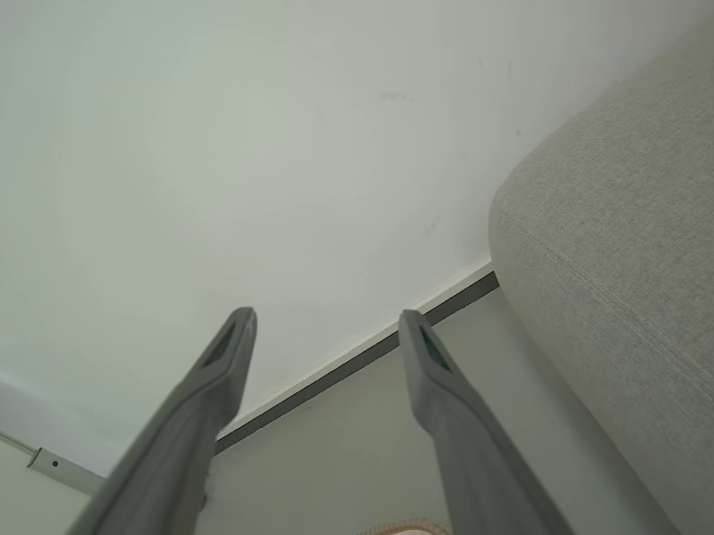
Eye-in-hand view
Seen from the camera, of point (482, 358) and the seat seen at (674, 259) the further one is point (482, 358).
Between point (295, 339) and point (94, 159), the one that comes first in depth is point (94, 159).
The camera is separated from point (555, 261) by 12 inches.
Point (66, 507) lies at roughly 27 inches from the camera.
